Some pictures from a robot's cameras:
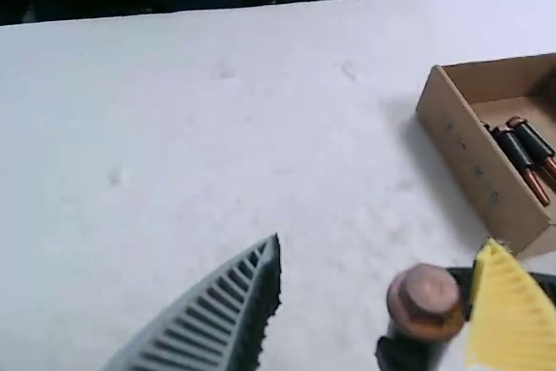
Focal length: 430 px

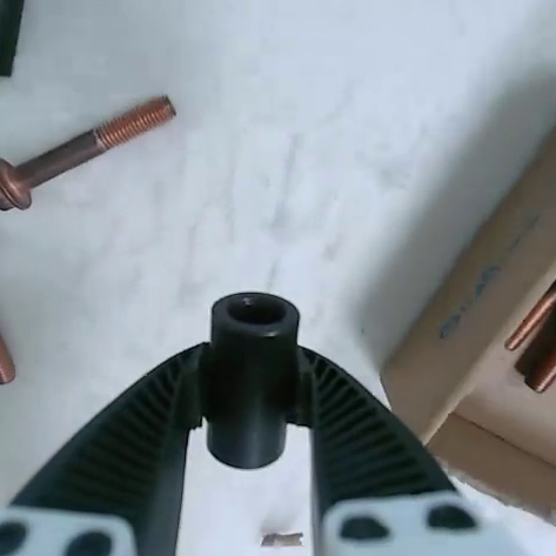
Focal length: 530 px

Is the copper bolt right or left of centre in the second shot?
Left.
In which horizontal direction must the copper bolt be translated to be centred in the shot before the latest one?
Left.
